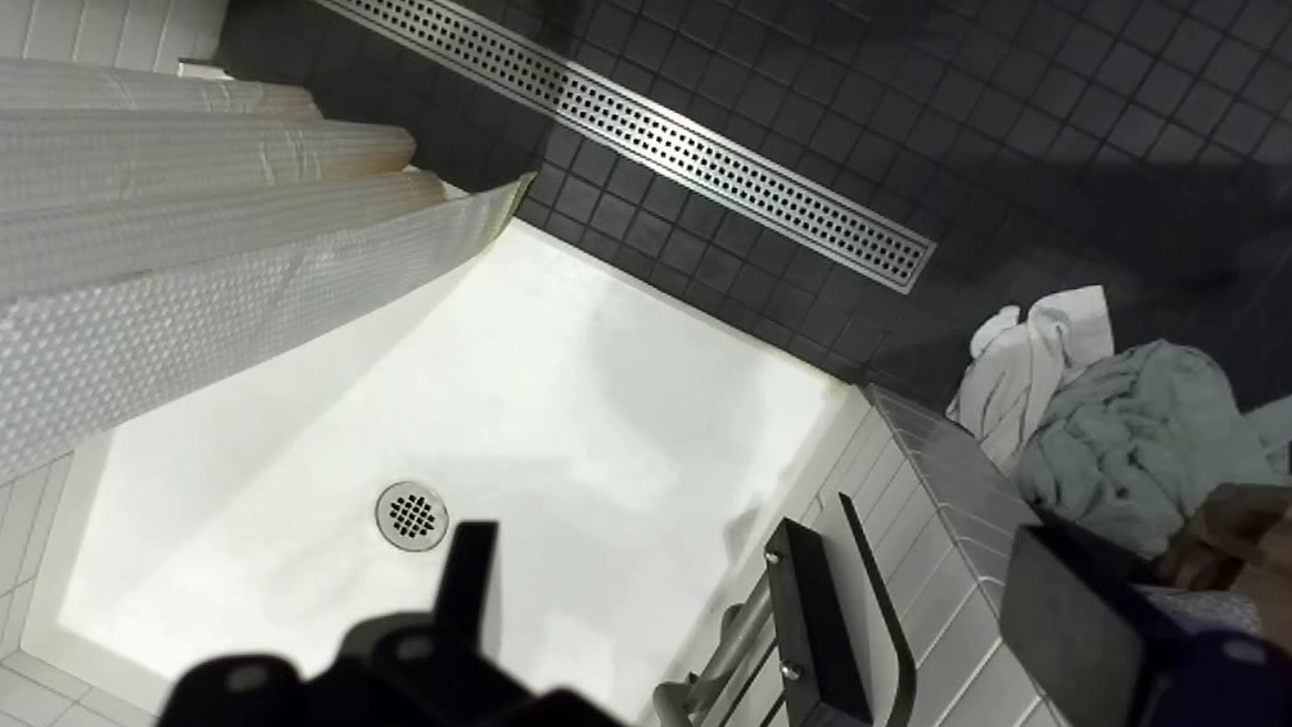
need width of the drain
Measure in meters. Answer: About 0.12 meters.
